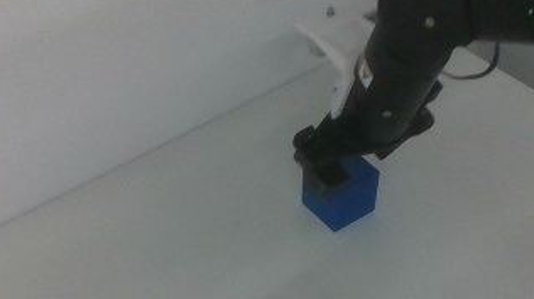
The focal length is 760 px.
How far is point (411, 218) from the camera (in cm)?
73.0
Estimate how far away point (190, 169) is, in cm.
79.0
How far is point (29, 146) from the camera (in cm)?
71.4
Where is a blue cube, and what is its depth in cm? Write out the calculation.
Location: (342, 205)
Edge pixels: (305, 205), (377, 184)
Apparent size = √((377 - 305)² + (205 - 184)²) = 75 px
Physical size ≈ 7.0 cm
Distance = focal length · physical size / apparent size = 760 · 7.0 / 75 = 70.9 cm
